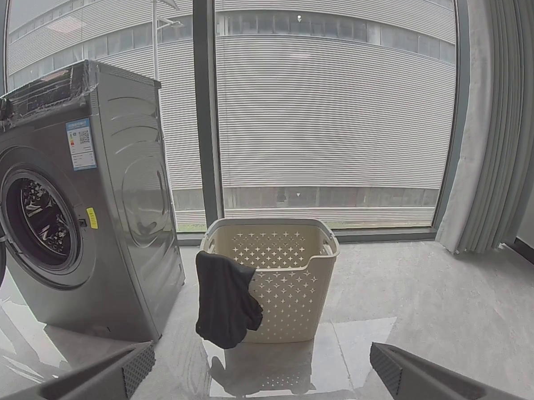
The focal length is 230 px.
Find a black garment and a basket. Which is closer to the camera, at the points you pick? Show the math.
Black garment: at (230, 311), depth ≈ 58.6 cm
Basket: at (292, 254), depth ≈ 84.1 cm
Compare the depths: 58.6 < 84.1
Answer: black garment
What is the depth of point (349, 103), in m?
1.098
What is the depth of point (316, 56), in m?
0.999
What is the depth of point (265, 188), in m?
1.298
